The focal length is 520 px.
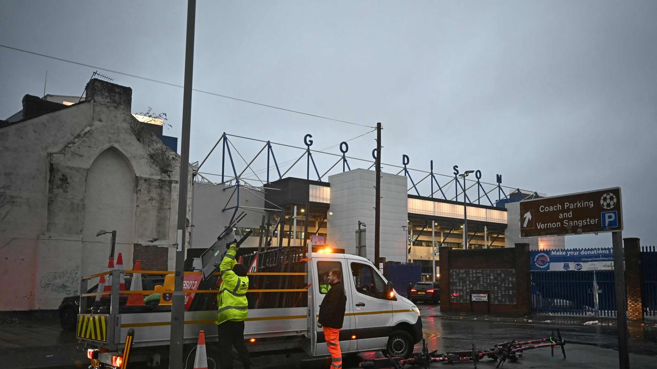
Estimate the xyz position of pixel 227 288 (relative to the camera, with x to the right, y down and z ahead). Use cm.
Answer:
(-166, 171, 861)

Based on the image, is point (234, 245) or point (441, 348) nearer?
point (234, 245)

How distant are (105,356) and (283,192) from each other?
137ft

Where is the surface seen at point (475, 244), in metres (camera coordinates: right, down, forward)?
(20.33, 8.34, 72.50)

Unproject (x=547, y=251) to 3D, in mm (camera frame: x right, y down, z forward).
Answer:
(10167, 3111, 24359)

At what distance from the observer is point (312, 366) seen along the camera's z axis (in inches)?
426

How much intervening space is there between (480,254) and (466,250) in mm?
972

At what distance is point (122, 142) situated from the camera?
73.2 ft

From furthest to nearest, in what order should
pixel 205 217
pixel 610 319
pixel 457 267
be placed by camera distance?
pixel 205 217, pixel 457 267, pixel 610 319

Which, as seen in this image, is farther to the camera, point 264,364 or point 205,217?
point 205,217

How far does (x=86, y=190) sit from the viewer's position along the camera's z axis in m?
21.4

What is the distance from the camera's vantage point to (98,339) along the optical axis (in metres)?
8.09

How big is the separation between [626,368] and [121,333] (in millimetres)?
8155

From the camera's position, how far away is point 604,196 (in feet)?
31.6

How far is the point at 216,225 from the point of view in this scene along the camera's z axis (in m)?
46.5

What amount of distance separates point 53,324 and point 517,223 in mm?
59528

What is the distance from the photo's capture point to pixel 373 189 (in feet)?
173

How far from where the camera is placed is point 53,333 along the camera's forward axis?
15703 millimetres

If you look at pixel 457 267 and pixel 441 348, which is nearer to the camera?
pixel 441 348

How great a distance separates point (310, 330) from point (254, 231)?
1660 inches

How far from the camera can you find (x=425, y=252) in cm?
6638

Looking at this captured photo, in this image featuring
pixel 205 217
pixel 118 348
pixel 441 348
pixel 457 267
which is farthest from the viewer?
pixel 205 217

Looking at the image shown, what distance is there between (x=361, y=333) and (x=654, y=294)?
53.8 feet
